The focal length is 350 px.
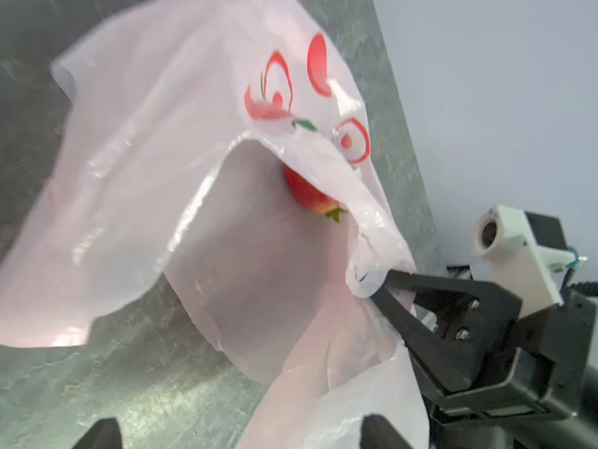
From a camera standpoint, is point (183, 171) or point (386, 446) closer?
point (386, 446)

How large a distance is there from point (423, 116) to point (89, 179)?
0.58 m

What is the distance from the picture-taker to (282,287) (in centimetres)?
38.1

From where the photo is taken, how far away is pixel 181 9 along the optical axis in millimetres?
205

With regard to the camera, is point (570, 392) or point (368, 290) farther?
point (368, 290)

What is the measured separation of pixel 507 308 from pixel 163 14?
0.840 feet

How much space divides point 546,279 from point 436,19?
474mm

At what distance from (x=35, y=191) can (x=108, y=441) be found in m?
0.23

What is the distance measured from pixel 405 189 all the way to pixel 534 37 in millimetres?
235

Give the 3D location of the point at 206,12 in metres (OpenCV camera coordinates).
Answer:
(-0.057, -0.118, 0.208)

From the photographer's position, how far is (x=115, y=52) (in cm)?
18.5

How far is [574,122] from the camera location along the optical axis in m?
0.54

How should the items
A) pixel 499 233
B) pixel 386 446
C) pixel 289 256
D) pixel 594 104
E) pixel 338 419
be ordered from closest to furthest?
pixel 386 446
pixel 338 419
pixel 499 233
pixel 289 256
pixel 594 104

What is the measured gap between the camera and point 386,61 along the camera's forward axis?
0.61 metres

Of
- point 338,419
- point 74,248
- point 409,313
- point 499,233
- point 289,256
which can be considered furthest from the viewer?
point 289,256

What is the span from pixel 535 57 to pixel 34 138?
61.0 centimetres

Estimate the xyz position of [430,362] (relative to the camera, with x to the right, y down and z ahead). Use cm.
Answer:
(7.3, 7.5, 21.7)

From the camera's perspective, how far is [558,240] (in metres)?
0.27

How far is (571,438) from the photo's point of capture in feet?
0.67

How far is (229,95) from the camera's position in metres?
0.18

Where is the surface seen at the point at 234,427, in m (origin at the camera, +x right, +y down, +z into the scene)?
(-0.061, 0.178, 0.315)

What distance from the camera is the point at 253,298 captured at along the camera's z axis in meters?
0.35
